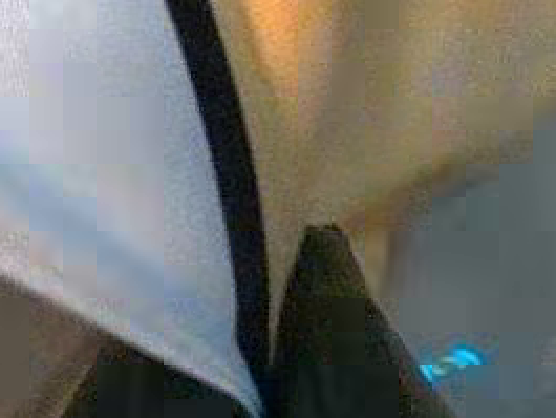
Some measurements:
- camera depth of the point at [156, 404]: 2.5 inches.
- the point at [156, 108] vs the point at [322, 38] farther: The point at [322, 38].
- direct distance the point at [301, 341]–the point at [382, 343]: 0.3 inches.
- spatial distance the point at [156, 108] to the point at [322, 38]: 1.2 inches.
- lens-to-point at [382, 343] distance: 2.8 inches.
